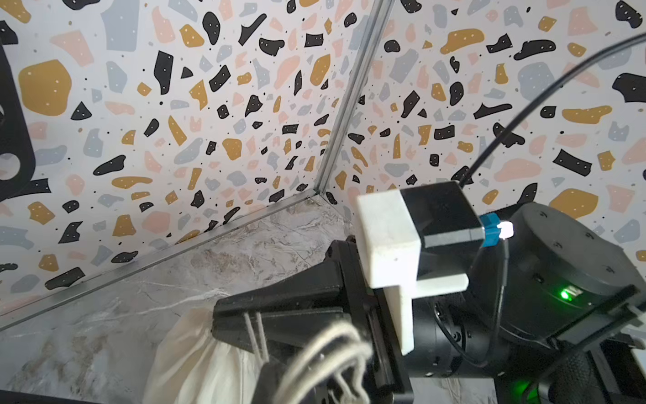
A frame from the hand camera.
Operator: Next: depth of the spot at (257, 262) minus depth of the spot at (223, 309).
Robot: 19.2 in
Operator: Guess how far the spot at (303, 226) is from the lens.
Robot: 31.4 in
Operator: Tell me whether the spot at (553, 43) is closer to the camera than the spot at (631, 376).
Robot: no
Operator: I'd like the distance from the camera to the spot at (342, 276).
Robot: 7.6 in
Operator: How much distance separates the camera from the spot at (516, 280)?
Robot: 6.9 in
